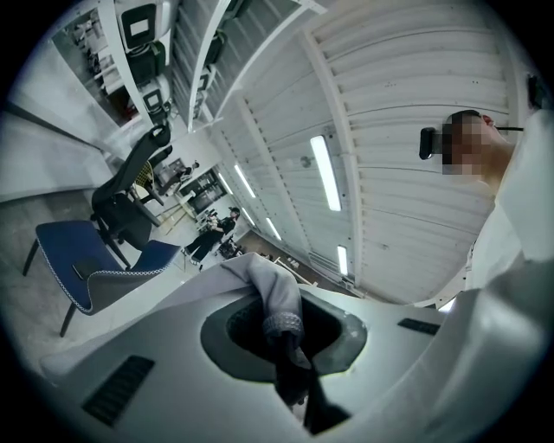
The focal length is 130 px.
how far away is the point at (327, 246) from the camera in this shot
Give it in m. 3.74 m
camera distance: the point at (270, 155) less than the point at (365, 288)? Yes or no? yes
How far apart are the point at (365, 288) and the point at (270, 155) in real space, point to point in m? 4.85 m
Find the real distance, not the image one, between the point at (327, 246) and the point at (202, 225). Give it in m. 4.69 m
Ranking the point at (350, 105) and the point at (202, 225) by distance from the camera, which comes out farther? the point at (202, 225)
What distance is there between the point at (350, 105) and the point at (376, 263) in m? 3.09 m
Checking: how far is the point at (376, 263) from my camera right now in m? 2.54 m
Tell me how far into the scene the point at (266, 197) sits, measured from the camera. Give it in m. 4.58 m
